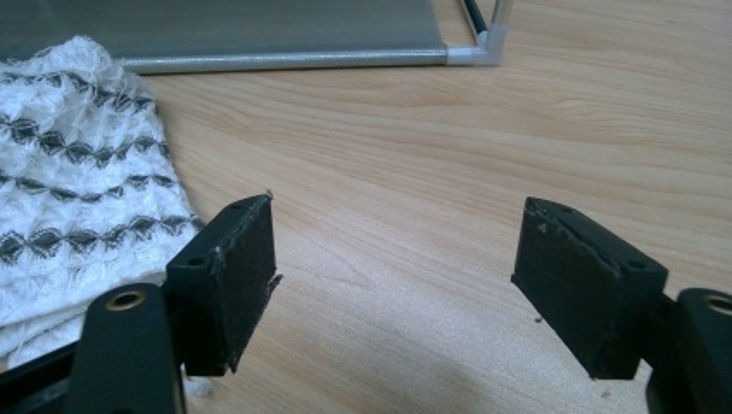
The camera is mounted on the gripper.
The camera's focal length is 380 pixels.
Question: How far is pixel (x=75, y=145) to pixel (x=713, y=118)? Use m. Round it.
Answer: 0.33 m

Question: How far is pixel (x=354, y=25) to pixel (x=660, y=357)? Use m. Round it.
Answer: 0.28 m

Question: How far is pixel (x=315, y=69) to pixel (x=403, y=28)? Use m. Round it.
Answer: 0.08 m

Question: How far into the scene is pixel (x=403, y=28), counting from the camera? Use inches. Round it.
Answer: 11 in

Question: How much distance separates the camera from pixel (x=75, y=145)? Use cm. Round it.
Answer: 17 cm

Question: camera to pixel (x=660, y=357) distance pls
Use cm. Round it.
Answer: 6 cm

